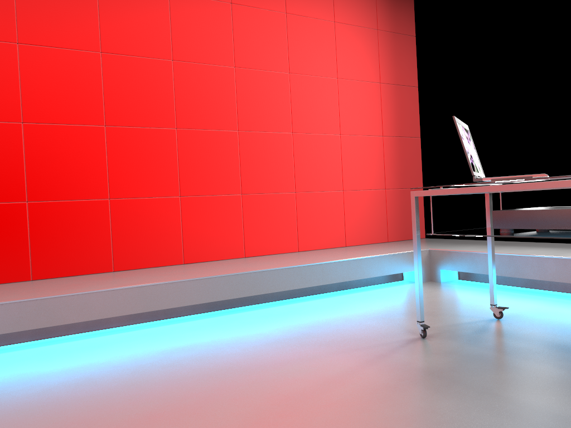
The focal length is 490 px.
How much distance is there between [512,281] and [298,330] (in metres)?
1.78

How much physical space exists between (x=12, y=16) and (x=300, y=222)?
2.49 meters

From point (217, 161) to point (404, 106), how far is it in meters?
2.05

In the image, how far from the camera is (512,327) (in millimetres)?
2371

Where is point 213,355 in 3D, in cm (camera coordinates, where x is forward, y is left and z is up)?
(216, 31, -62)

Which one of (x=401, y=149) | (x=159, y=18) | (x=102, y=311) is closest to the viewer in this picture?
(x=102, y=311)

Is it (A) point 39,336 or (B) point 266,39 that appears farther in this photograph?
(B) point 266,39

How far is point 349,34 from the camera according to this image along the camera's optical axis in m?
4.46

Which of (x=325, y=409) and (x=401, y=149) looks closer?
(x=325, y=409)

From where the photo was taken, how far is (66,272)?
10.6 ft

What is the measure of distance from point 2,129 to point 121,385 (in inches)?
80.0

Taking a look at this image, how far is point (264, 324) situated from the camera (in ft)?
8.83

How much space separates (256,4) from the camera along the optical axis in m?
3.98

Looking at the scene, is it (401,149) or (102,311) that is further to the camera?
(401,149)

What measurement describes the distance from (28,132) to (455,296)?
9.60 feet

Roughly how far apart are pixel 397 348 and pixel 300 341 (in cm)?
46

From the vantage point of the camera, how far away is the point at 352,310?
293 cm

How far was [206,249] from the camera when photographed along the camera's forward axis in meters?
3.73

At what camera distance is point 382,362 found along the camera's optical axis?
6.40 ft

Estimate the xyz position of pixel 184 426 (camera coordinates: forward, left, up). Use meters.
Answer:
(1.47, 0.30, -0.63)

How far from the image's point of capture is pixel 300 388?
172 cm

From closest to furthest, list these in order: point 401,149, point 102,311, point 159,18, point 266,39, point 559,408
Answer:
point 559,408 → point 102,311 → point 159,18 → point 266,39 → point 401,149

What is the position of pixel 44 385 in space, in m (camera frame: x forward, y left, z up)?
(1.89, 0.92, -0.66)
